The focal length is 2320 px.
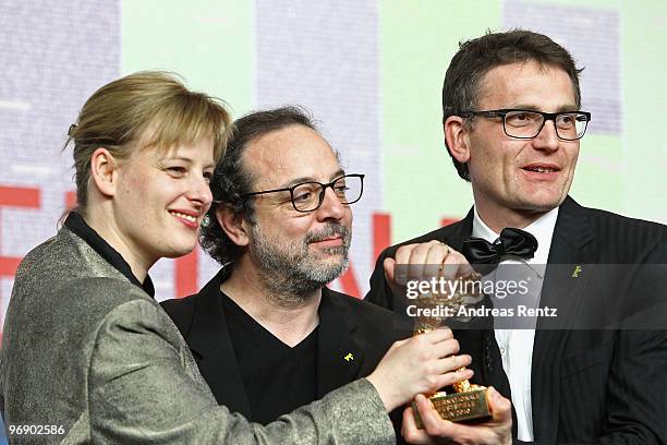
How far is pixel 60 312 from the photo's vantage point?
4238 mm

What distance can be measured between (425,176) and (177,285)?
3.91ft

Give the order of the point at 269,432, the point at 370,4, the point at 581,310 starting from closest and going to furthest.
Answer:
the point at 269,432 < the point at 581,310 < the point at 370,4

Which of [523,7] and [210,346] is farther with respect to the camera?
[523,7]

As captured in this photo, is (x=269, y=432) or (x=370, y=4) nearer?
(x=269, y=432)

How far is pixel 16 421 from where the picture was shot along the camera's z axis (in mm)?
4395

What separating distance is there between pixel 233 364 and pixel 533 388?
0.70 m

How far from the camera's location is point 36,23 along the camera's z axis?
797cm

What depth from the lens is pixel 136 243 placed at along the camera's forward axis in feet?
15.4

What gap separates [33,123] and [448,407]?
354 cm

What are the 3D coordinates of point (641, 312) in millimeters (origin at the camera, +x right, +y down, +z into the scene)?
(714, 208, 5387)

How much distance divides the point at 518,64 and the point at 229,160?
0.79 meters

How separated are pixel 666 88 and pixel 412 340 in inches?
208

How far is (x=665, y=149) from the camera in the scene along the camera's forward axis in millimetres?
9547

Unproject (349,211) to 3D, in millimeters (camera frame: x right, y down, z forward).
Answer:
(39, -28, 5754)

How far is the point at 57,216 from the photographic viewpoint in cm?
788

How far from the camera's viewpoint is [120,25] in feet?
26.8

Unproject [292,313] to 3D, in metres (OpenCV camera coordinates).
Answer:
(-0.10, 0.23, 5.78)

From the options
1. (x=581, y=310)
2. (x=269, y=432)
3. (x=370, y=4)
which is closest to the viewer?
(x=269, y=432)

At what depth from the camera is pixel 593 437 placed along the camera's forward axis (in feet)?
17.4

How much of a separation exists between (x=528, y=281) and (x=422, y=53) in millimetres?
3243

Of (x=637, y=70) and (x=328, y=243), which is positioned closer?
(x=328, y=243)

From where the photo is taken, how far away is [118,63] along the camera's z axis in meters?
8.14
